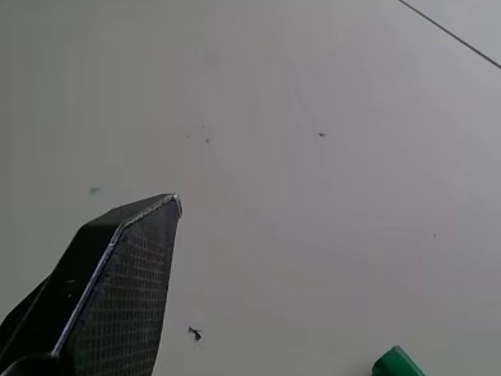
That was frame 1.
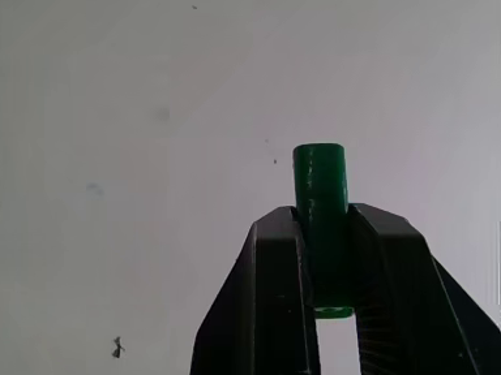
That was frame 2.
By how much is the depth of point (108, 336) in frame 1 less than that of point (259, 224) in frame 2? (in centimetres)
2.0 centimeters

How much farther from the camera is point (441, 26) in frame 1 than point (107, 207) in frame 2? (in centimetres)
9.3 centimeters

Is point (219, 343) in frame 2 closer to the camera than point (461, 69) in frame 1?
yes

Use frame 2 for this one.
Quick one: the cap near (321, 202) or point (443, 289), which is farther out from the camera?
the cap near (321, 202)

